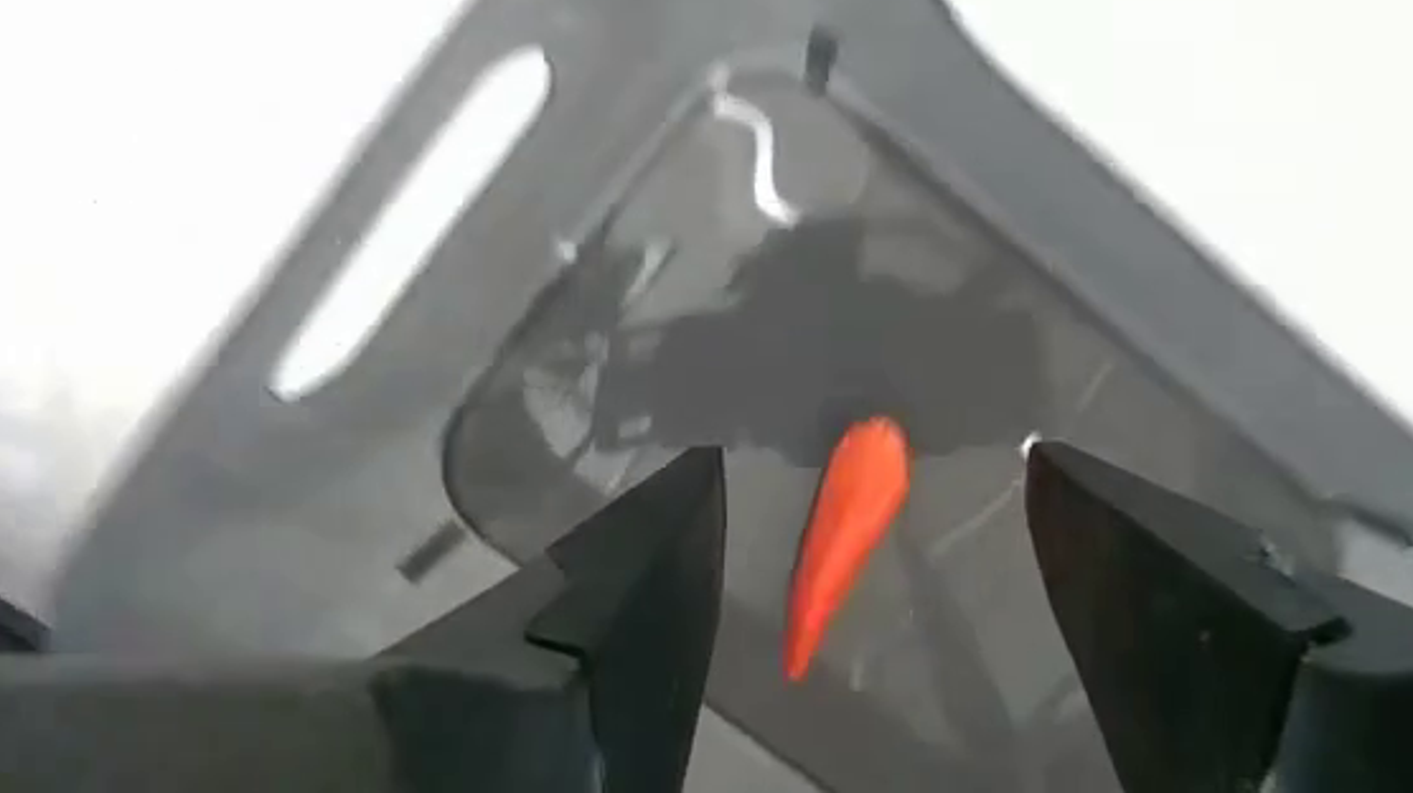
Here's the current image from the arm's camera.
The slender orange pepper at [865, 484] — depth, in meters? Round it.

0.17

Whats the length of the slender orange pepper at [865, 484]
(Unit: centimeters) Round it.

5

